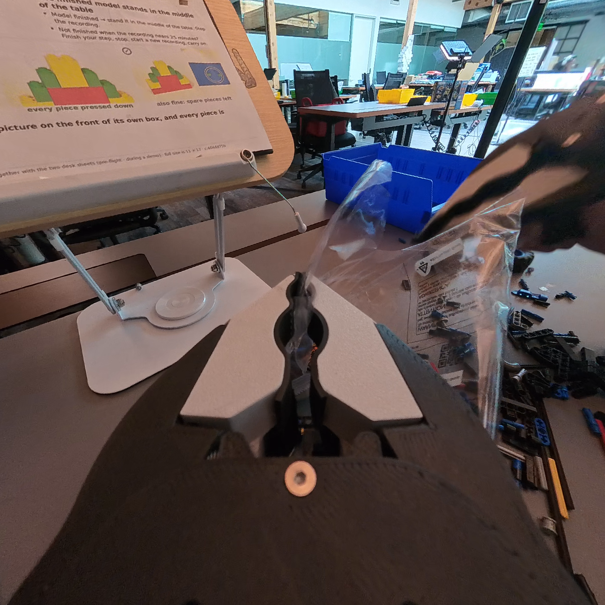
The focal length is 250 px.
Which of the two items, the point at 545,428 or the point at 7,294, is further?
the point at 7,294

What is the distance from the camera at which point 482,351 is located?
0.423 ft

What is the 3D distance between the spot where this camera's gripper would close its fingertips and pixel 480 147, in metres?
1.601

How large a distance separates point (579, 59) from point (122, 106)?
8.019m

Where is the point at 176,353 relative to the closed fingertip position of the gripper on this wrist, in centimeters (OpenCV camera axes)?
(-13.9, 7.2, 12.9)

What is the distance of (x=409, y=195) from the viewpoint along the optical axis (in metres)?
0.462

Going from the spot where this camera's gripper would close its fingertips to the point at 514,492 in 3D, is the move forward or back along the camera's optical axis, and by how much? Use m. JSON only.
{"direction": "back", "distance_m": 0.101}

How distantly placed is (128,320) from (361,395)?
1.128 ft

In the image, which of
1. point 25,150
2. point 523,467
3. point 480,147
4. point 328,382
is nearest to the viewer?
point 328,382

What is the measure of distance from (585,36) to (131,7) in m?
8.335

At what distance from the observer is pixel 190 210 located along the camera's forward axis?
251.2 centimetres

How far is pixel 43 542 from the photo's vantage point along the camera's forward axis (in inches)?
6.61

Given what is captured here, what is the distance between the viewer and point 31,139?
0.178 meters

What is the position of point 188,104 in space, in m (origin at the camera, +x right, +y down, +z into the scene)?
(-0.103, -0.179, 0.229)

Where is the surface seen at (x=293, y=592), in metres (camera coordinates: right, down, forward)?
(-0.001, 0.042, 0.037)

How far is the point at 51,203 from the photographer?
0.571ft

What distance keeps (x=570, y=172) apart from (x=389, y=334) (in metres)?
0.202

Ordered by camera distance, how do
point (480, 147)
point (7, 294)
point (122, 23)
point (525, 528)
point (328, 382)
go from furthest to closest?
point (480, 147)
point (7, 294)
point (122, 23)
point (328, 382)
point (525, 528)

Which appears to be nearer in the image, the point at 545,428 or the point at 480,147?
the point at 545,428

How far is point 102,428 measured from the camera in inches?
8.80

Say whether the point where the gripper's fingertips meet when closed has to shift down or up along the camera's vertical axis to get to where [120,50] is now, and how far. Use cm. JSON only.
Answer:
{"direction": "up", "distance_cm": 19.5}

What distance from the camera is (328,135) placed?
2279 mm

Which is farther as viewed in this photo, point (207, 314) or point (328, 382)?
point (207, 314)

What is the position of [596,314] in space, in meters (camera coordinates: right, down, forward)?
(0.376, 0.015, 0.325)

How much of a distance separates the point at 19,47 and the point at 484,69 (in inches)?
225.05

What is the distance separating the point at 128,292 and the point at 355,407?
1.302 feet

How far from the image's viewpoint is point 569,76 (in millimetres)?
3974
